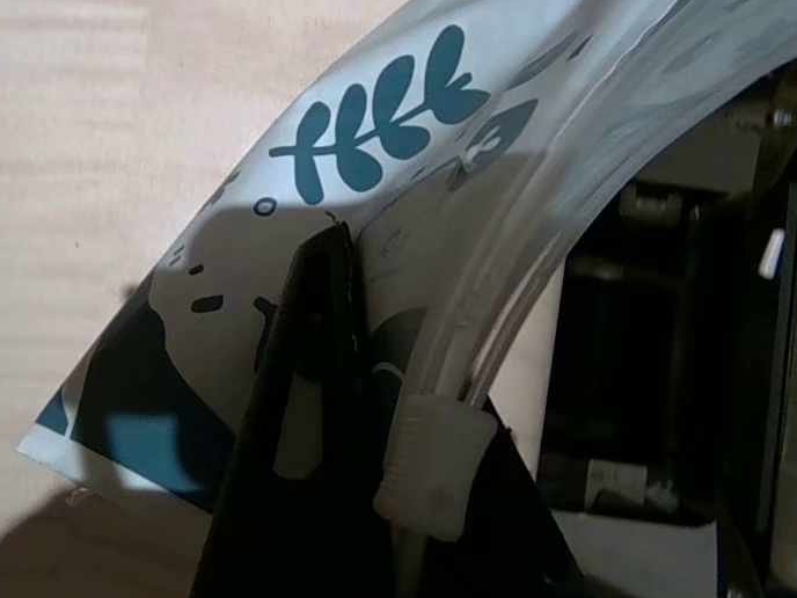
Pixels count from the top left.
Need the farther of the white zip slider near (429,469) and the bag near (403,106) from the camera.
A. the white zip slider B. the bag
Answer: B.
